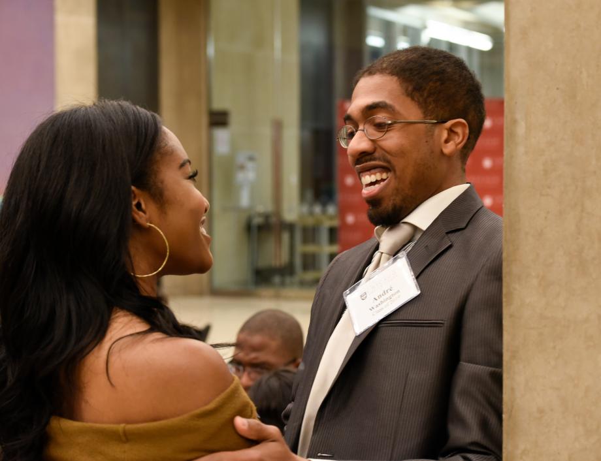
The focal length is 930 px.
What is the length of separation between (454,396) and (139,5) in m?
12.7

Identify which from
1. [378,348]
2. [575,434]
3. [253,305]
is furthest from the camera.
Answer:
[253,305]

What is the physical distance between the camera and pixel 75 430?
1.69m

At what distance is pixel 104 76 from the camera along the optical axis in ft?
43.8

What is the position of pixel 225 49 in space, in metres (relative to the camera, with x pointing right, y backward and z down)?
(-1.15, -14.08, -2.76)

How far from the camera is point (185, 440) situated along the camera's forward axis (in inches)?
65.7

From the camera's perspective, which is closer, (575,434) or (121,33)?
(575,434)

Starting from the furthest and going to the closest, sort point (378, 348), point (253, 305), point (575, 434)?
point (253, 305) > point (378, 348) > point (575, 434)

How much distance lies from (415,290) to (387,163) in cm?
36

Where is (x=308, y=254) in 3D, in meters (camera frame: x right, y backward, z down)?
(0.12, -13.47, 0.36)

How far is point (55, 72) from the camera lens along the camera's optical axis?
1078cm

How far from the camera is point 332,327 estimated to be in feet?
7.66

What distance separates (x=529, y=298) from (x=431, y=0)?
37.0 ft

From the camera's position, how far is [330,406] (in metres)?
2.15

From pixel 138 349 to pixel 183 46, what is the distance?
13.0 metres

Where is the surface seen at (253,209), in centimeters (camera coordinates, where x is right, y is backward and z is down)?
(-70, -1391, -31)

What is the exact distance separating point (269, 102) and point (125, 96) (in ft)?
6.85

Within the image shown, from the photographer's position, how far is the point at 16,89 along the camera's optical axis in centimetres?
1018

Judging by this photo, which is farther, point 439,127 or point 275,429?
point 439,127

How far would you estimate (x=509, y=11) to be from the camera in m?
1.65

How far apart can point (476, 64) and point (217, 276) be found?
517 cm

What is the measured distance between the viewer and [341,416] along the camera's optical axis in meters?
2.13

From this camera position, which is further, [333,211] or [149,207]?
[333,211]
